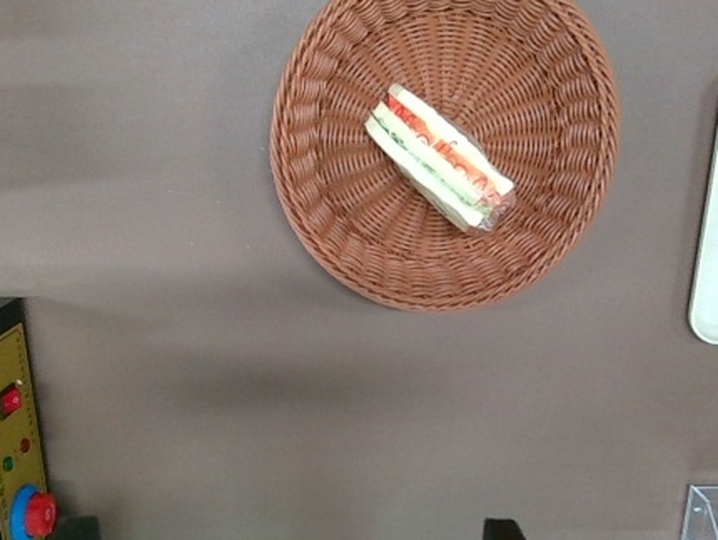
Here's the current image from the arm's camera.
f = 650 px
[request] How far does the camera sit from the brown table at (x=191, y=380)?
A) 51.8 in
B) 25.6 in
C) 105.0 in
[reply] B
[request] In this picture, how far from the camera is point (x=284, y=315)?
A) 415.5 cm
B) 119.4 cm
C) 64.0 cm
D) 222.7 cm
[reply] C
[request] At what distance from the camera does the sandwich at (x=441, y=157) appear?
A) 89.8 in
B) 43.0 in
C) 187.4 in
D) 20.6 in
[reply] D
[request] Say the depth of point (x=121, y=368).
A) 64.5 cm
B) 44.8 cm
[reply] A
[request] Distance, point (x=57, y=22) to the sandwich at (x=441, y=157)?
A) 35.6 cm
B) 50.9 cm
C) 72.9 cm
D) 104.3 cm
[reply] A
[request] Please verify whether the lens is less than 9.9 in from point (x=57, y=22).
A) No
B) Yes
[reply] A
